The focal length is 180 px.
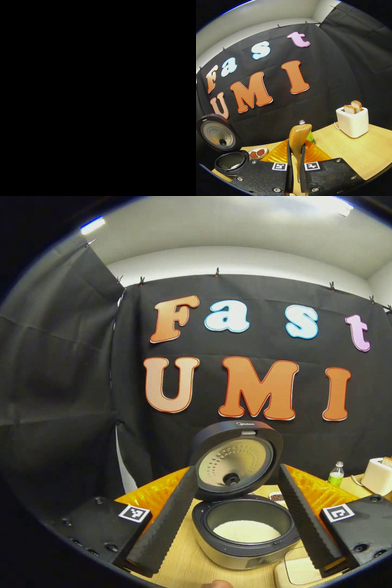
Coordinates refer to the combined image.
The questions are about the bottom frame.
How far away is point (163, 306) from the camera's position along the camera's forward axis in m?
0.912

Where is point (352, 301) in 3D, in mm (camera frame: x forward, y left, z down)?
(629, -961, -705)

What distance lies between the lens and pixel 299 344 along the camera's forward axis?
2.350ft

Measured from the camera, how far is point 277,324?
75.2cm

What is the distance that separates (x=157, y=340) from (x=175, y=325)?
134 mm

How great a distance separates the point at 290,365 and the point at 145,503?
2.689 feet

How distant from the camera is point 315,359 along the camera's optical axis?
690mm

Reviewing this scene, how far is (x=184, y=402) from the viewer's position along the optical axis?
0.856 metres

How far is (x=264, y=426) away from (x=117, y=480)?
3.403 feet

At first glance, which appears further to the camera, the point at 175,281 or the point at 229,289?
the point at 175,281

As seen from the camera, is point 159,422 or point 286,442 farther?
point 159,422

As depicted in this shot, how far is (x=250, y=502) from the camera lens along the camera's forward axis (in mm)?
347

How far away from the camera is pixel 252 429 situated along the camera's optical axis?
0.306 meters

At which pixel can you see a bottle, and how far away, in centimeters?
[336, 474], 42.8 centimeters

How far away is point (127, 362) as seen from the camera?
965 millimetres

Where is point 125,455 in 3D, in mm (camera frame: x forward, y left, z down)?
(961, 459, 434)

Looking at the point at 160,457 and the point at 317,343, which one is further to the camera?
the point at 160,457

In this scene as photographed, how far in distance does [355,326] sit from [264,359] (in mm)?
658
